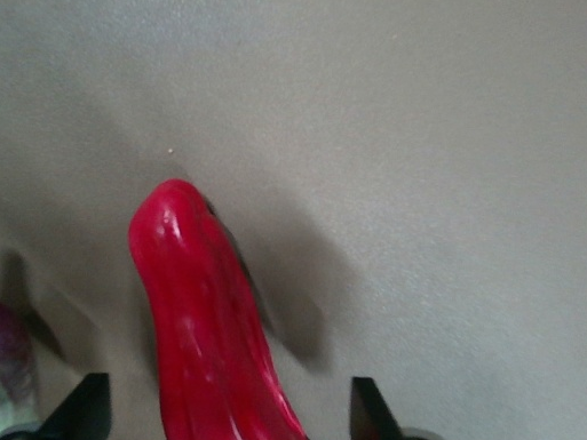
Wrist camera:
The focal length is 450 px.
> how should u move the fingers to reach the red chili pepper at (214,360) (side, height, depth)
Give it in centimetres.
0.2 cm to the left, then 3.0 cm up, then 3.3 cm back
